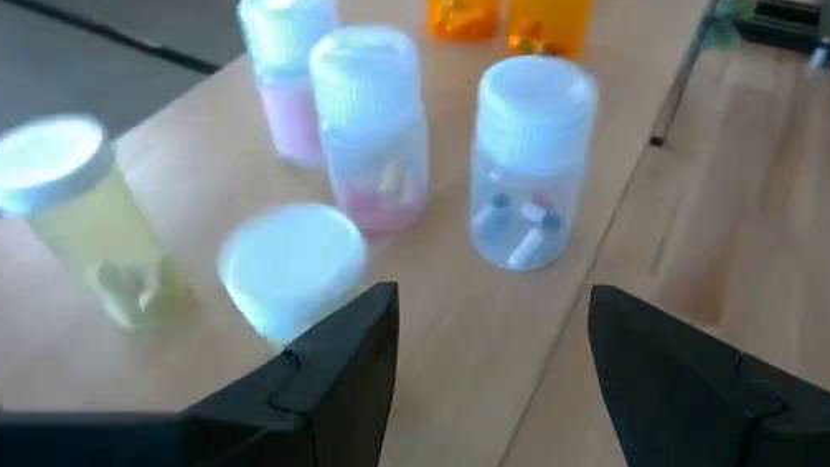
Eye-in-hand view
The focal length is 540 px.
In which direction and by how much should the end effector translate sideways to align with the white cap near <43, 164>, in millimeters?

105 mm left

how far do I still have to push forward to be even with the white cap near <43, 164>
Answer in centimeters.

roughly 2.2 cm

